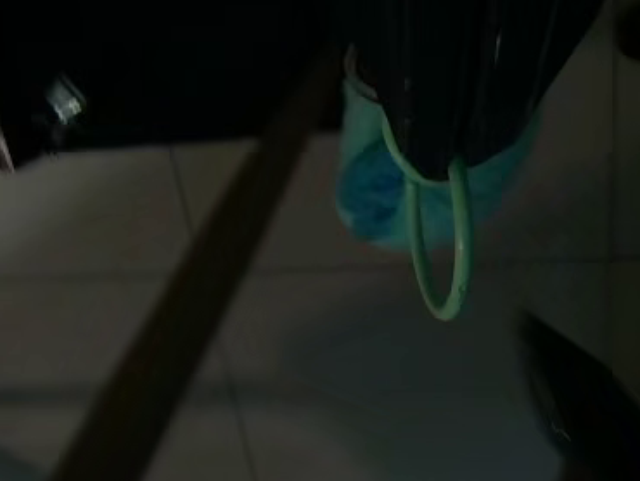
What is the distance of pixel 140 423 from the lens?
1.401 feet

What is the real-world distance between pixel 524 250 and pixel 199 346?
548 millimetres

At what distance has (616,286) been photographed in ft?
2.906

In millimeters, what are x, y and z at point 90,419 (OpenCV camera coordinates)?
(-135, 107, 426)

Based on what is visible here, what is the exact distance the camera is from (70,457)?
403 millimetres

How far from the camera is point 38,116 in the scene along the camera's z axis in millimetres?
957

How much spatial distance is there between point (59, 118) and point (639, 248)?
785mm

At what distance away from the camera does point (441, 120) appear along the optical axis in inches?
3.42

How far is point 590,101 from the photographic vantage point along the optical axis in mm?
791

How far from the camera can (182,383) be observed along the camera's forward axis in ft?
1.518

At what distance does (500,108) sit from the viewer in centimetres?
7.6

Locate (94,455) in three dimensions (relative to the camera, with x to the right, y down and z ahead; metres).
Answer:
(-0.125, 0.121, 0.400)

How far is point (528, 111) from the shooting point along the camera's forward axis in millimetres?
76

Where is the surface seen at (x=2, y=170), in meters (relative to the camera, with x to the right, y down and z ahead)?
(-0.419, -0.093, 0.966)

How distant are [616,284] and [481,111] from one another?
2.934 ft
